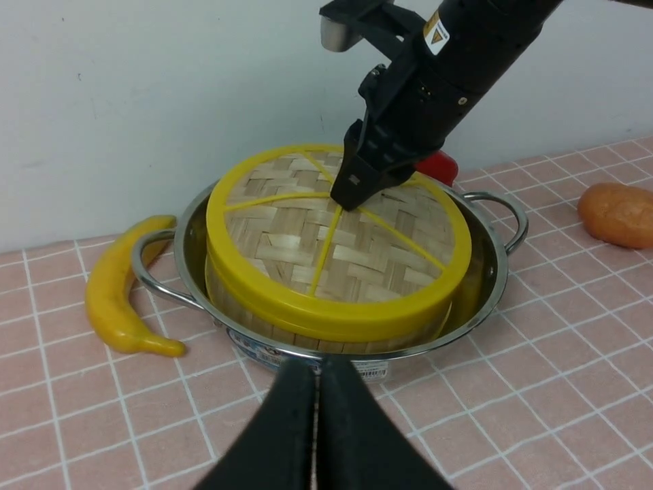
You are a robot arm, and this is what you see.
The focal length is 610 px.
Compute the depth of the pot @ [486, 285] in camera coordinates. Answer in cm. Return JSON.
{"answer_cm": 49.9}
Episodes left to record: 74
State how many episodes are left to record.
74 episodes
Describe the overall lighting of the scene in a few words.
Bright and fairly even
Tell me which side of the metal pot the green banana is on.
The banana is yellow, not green, and it is on the left side of the pot.
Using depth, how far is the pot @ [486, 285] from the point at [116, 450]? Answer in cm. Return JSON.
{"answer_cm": 30.6}
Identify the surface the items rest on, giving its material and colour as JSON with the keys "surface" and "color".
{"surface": "square tiles", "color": "pinkish beige"}
